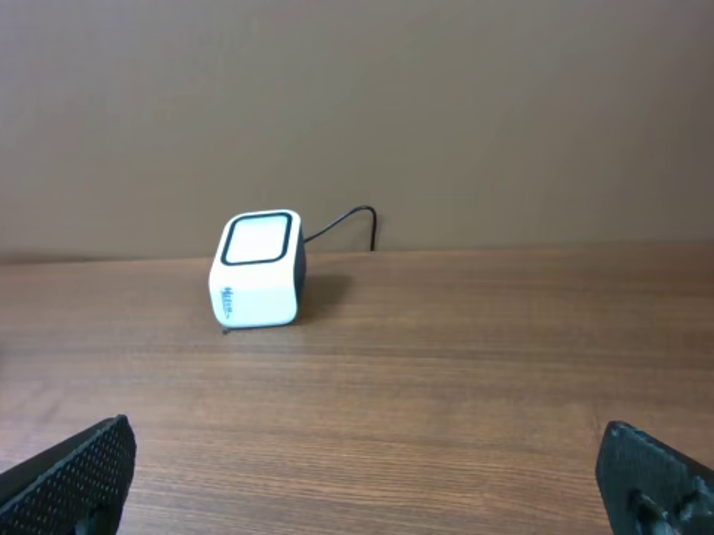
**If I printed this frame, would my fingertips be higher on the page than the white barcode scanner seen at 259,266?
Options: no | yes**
no

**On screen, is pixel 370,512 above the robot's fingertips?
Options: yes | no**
no

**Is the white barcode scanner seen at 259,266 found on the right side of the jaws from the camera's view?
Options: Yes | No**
No

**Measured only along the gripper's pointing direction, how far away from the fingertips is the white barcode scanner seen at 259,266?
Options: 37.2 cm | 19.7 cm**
37.2 cm

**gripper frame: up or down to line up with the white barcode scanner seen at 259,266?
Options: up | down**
down

